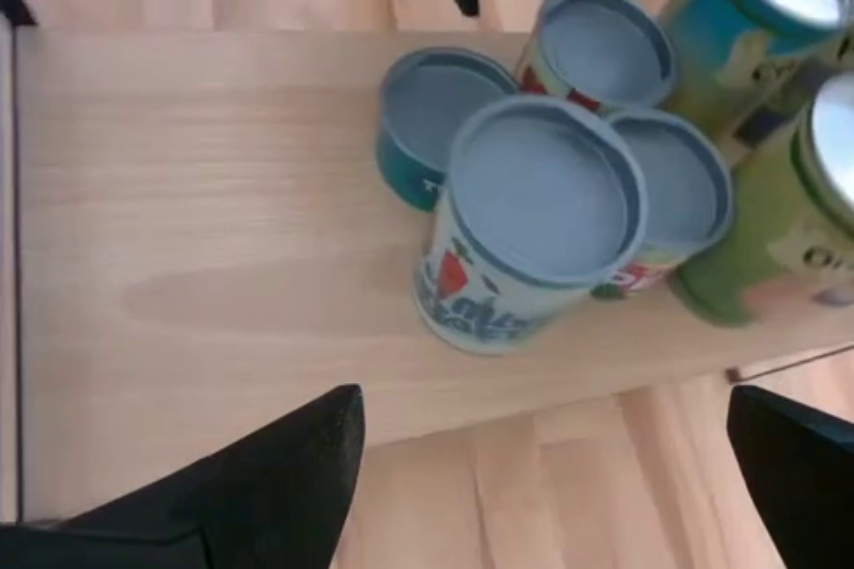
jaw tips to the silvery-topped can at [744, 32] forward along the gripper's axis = 15 cm
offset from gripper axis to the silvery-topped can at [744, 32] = Right by 8 cm; up by 8 cm
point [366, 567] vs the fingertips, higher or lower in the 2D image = Lower
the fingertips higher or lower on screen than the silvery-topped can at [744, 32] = Lower
